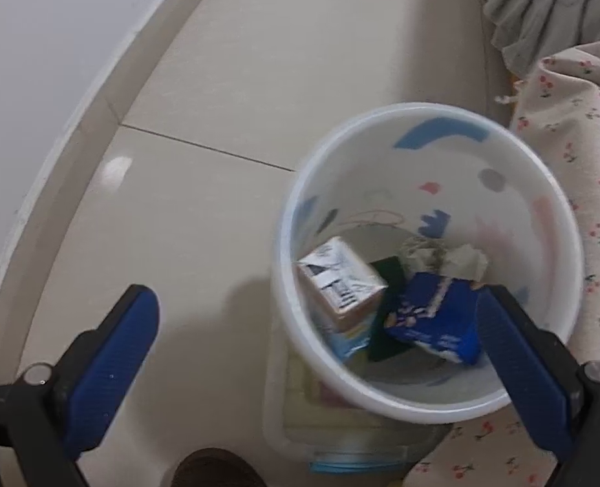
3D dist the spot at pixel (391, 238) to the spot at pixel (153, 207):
32.4 centimeters.
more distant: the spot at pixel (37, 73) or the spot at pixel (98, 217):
The spot at pixel (98, 217).
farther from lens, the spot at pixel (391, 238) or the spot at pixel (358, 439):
The spot at pixel (391, 238).
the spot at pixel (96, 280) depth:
48.6 centimeters.
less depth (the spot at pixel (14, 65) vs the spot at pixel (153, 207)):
The spot at pixel (14, 65).
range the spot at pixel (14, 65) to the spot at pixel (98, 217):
24.8 centimeters.
